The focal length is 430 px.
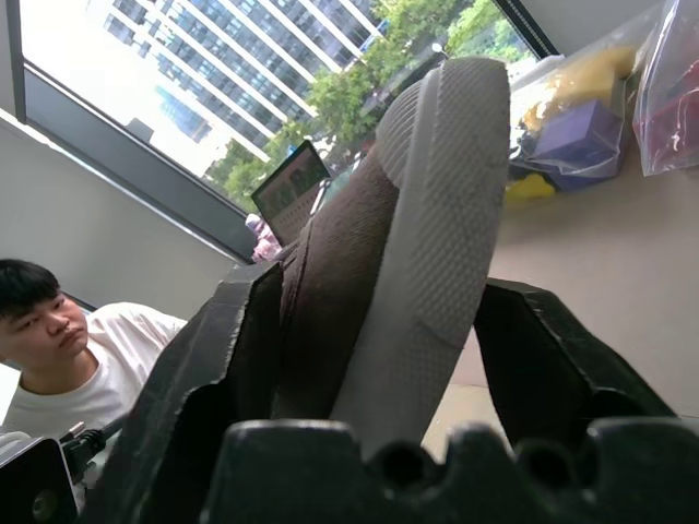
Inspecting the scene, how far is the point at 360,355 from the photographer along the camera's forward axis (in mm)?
82

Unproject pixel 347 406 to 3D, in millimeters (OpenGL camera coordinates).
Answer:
(0, -28, -82)

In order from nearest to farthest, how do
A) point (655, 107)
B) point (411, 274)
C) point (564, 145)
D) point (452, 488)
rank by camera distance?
point (452, 488)
point (411, 274)
point (655, 107)
point (564, 145)

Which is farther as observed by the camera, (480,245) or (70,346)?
(70,346)

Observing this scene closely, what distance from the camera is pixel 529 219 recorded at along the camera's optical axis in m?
0.408

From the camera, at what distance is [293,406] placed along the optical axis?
93 mm

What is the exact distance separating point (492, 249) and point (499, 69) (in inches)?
1.56

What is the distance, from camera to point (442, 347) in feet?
0.250

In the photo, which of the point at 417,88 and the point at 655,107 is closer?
the point at 417,88

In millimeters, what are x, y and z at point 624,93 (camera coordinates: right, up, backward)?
(224, 136, -345)

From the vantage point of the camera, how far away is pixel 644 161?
260 mm

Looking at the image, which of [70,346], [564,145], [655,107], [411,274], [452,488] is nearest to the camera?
[452,488]

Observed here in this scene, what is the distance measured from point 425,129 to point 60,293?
1.028 meters

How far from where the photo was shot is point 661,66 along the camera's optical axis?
0.785ft

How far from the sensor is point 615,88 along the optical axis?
347mm

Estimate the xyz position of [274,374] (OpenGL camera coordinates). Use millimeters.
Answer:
(-15, -24, -93)

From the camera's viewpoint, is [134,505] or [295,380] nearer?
[134,505]

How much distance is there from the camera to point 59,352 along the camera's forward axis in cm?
87.5

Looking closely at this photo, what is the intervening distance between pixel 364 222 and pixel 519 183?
0.352 m

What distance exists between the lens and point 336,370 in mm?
86

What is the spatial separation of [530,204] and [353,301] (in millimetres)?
381

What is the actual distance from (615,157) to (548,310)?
12.41 inches

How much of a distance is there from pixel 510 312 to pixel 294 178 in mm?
961
